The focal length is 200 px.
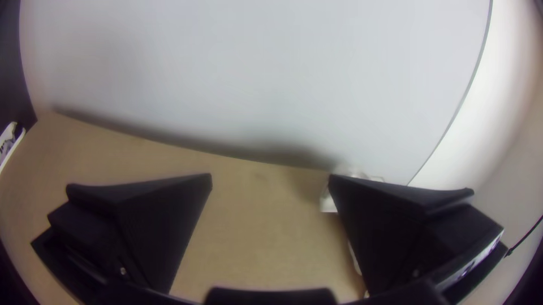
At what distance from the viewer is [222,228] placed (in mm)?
279

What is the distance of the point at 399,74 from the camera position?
15.58 inches

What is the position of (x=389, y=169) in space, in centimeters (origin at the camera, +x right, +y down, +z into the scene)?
(42.0, 14.3, 59.1)

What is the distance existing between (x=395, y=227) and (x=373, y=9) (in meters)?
0.429

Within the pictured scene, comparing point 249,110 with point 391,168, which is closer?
point 249,110

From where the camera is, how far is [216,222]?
0.938 feet

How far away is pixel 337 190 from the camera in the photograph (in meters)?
0.099

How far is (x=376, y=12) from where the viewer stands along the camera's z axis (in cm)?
31.7

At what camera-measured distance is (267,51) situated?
1.292 ft

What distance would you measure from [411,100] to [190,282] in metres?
0.629

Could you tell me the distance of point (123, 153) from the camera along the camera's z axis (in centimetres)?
34.7

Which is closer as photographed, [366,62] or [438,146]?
[366,62]

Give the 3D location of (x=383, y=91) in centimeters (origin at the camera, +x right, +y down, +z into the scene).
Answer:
(28.0, -9.7, 42.7)

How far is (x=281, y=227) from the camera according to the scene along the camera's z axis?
301 mm

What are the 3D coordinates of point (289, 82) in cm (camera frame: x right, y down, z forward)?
(4.1, -10.7, 43.5)

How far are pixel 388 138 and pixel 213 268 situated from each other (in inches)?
21.82

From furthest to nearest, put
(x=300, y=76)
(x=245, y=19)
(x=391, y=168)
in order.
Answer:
(x=391, y=168), (x=300, y=76), (x=245, y=19)

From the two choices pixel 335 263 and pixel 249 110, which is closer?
pixel 335 263

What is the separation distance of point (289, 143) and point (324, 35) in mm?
300

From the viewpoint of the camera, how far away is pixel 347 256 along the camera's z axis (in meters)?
0.264

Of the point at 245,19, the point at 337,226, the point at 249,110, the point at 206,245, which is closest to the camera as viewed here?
the point at 206,245

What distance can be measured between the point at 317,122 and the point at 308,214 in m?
0.247

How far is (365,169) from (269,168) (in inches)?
14.57
